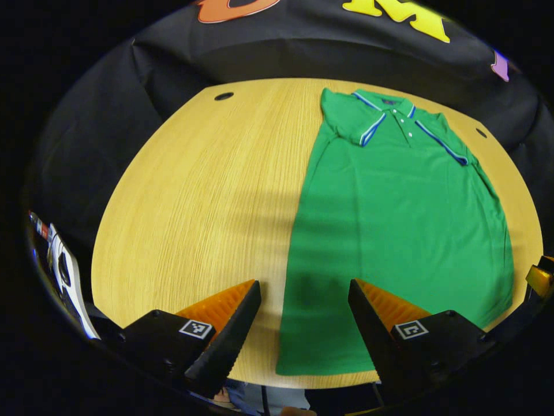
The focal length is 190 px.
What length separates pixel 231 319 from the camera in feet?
0.284

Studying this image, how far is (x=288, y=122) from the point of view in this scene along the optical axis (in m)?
0.296

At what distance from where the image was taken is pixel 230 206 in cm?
21.1

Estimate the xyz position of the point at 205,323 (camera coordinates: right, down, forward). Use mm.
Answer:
(-40, 66, 72)

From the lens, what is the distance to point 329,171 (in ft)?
0.731

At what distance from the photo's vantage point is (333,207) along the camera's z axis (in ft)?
0.638

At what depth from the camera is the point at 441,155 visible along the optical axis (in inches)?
8.60

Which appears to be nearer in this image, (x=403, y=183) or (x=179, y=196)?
(x=403, y=183)

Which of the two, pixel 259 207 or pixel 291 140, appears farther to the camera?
pixel 291 140

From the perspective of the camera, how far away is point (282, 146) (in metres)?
0.259

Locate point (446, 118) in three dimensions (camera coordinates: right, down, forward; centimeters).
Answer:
(47.9, -31.8, 30.3)

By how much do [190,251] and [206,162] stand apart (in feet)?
0.490

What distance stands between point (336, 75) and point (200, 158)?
478 millimetres

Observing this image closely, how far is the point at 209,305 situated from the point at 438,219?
264mm

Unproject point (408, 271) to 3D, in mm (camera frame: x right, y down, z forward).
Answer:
(132, 75, 144)

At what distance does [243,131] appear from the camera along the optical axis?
0.293 m

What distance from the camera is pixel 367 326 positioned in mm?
83

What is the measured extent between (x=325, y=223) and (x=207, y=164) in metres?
0.193

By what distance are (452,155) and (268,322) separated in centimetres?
41.3

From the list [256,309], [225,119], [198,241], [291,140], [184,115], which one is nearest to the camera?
[256,309]

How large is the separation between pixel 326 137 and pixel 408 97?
434 mm

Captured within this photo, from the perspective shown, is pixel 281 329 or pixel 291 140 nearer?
pixel 281 329

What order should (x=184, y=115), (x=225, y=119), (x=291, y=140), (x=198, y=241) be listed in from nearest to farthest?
(x=198, y=241) → (x=291, y=140) → (x=225, y=119) → (x=184, y=115)
